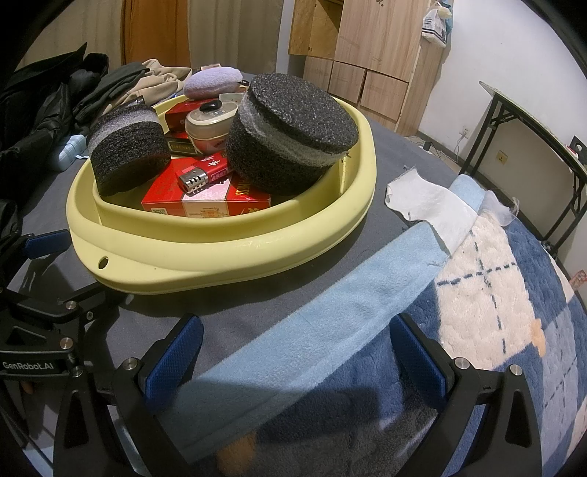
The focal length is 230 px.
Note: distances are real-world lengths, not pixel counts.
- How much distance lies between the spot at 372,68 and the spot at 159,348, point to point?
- 1.835 metres.
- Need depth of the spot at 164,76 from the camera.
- 0.302 metres.
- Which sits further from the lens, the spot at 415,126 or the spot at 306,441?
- The spot at 415,126.
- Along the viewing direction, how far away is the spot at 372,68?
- 1.153 metres.
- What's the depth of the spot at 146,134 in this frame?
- 0.132 metres.
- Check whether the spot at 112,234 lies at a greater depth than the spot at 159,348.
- Yes.
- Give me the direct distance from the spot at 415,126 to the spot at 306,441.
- 2.076 metres.
